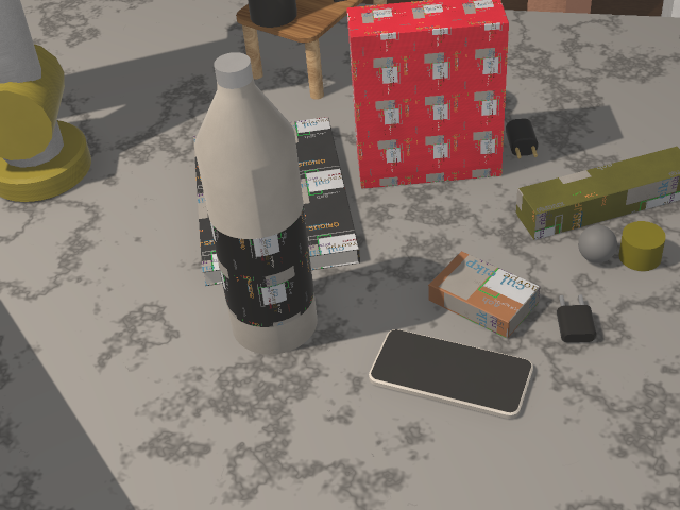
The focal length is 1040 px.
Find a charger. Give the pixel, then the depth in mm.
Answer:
(576, 322), 1009 mm

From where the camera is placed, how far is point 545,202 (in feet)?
3.642

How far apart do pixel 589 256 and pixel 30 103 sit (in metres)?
0.628

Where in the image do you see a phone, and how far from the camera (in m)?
(453, 373), 0.985 m

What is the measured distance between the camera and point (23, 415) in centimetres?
99.4

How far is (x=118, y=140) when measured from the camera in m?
1.310

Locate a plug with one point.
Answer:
(522, 137)

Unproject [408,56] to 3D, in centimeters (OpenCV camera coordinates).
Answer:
(7.2, -20.8, 108.9)

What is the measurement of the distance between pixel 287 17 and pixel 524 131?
1.079ft

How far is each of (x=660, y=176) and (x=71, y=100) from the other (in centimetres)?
76.1

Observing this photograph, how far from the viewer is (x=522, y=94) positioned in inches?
52.12

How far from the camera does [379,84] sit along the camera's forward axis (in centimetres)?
111.0

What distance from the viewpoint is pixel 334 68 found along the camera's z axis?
4.582 ft

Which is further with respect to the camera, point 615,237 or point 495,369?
point 615,237

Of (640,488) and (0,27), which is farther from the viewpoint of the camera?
(0,27)

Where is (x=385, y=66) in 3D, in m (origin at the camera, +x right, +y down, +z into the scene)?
(0.048, -0.199, 1.095)

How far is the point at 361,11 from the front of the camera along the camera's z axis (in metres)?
1.105

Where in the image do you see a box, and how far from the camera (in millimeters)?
(599, 193), 1114 millimeters

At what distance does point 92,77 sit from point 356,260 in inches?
20.96

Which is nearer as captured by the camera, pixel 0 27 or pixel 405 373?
pixel 405 373

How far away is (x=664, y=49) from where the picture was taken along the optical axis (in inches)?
54.16
